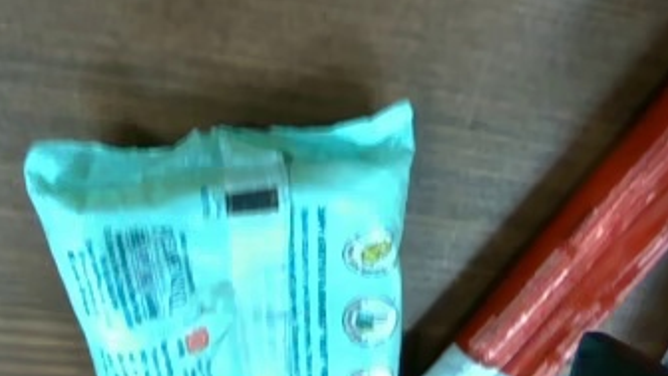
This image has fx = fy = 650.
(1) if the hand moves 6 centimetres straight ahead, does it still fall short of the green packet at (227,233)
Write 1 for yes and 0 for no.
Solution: 0
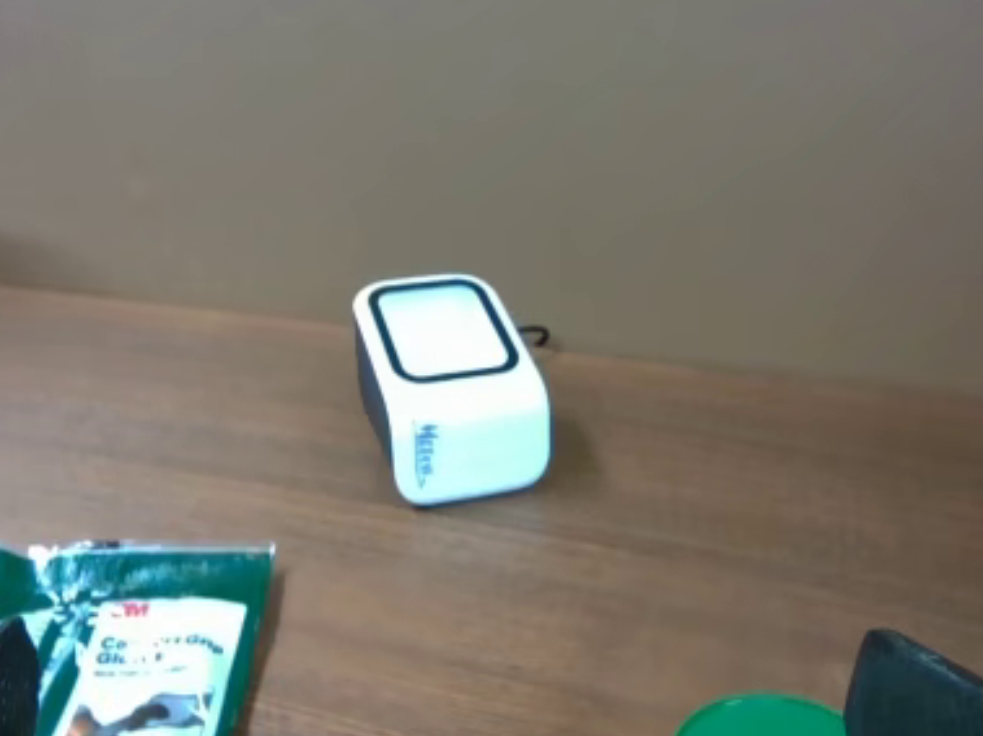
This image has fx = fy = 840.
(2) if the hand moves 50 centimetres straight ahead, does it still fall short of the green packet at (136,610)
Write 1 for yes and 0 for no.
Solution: 0
